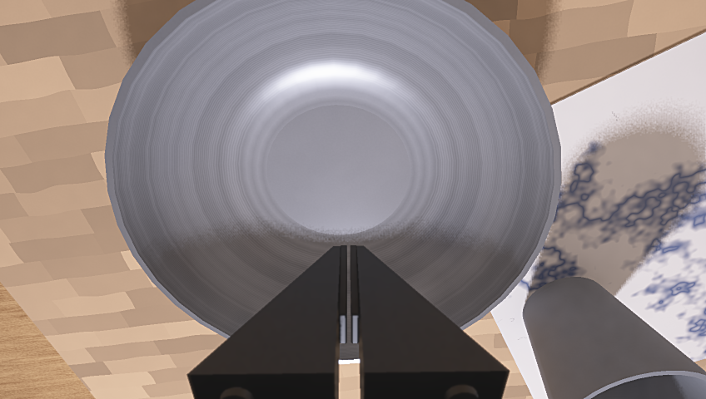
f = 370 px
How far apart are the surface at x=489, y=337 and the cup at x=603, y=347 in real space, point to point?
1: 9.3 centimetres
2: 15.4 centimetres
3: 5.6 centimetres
1
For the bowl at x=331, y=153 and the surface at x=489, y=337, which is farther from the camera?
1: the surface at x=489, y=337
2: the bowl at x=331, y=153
1
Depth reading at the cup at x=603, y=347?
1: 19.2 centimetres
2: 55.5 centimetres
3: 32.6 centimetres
1
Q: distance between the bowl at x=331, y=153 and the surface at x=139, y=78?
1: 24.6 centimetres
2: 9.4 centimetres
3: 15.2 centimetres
2
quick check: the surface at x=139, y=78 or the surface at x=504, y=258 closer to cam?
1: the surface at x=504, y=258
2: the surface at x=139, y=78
2
